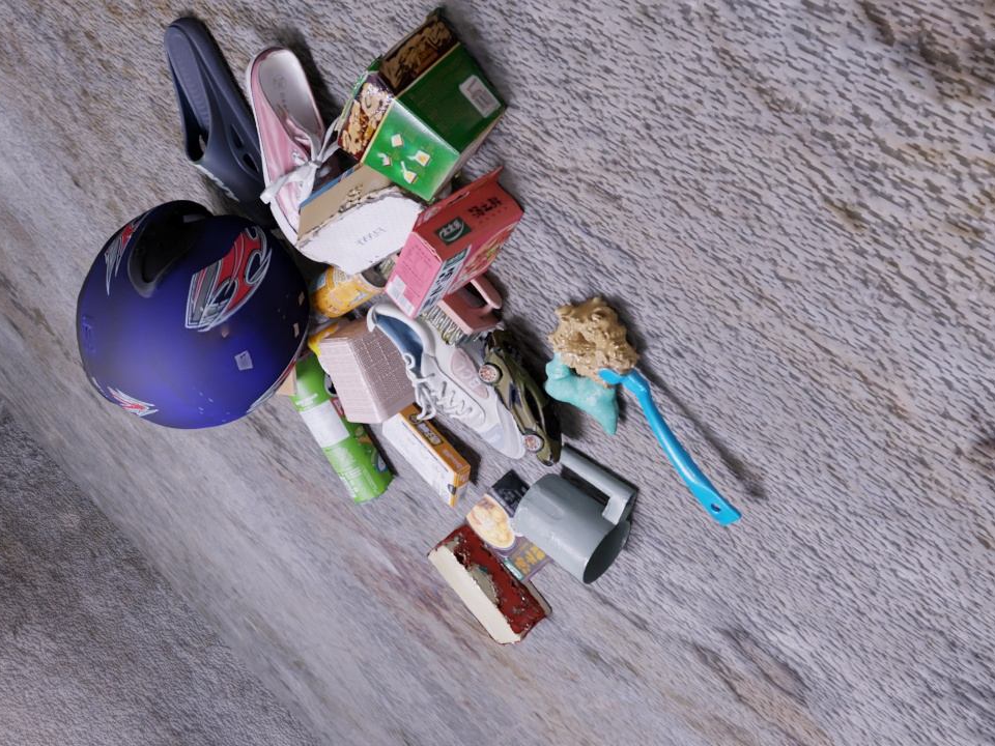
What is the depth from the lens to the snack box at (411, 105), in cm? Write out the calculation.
Edges: (451, 28), (343, 150)
Real size parallel to the image plane ≈ 14.4 cm
Size in the image = √((451 - 343)² + (150 - 28)²) = 163 px
Focal length ≈ 950 px
Distance from the camera = focal length × real size / size in the image = 950 × 14.4 / 163 = 83.9 cm
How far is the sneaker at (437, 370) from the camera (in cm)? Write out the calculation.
Edges: (389, 303), (501, 453)
Real size parallel to the image plane ≈ 20.9 cm
Size in the image = √((501 - 389)² + (453 - 303)²) = 187 px
Distance from the camera = focal length × real size / size in the image = 950 × 20.9 / 187 = 106.2 cm
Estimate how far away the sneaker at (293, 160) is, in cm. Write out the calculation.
Edges: (278, 47), (302, 250)
Real size parallel to the image plane ≈ 22.0 cm
Size in the image = √((302 - 278)² + (250 - 47)²) = 204 px
Distance from the camera = focal length × real size / size in the image = 950 × 22.0 / 204 = 102.5 cm
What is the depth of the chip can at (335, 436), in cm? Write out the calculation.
Edges: (296, 363), (379, 496)
Real size parallel to the image plane ≈ 22.5 cm
Size in the image = √((379 - 296)² + (496 - 363)²) = 157 px
Distance from the camera = focal length × real size / size in the image = 950 × 22.5 / 157 = 136.1 cm
